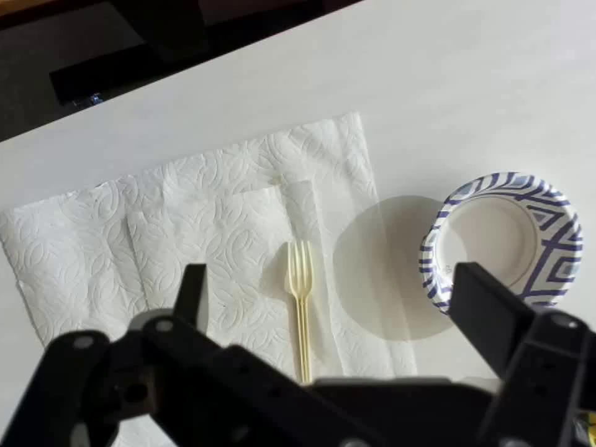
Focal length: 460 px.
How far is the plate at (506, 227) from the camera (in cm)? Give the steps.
Real size ≈ 14.8 cm
Edges: (420, 246), (581, 235)
Size in pixels = √((581 − 420)² + (246 − 235)²) = 161 px
Depth = focal length × real size / size in pixels = 460 × 14.8 / 161 = 42.3 cm
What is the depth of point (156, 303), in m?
0.446
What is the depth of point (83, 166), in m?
0.424
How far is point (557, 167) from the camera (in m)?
0.435
